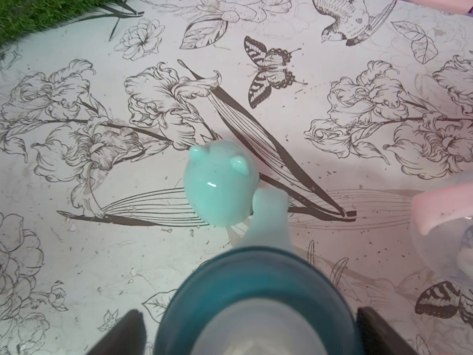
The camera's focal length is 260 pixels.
Q1. The teal eared cap at (x=221, y=184), relative to the gripper: left side or right side?
A1. left

Q2. distance camera the teal eared cap at (x=221, y=184)
Answer in millimeters. Roughly is fine. Just the number.
A2. 201

